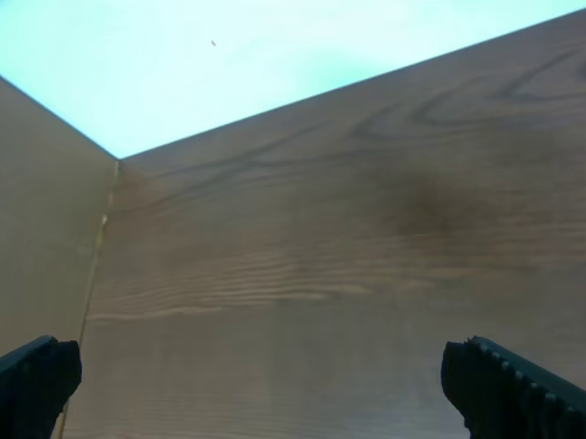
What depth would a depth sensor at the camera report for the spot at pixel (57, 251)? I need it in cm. The camera sees the spot at pixel (57, 251) at a depth of 66.4 centimetres.
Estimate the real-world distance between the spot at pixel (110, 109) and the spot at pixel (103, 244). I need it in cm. Measured point to point, the spot at pixel (110, 109) and the spot at pixel (103, 244) are 25.9 centimetres apart.
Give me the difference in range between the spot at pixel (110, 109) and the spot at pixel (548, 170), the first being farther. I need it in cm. The spot at pixel (110, 109) is more remote from the camera than the spot at pixel (548, 170) by 20.8 centimetres.
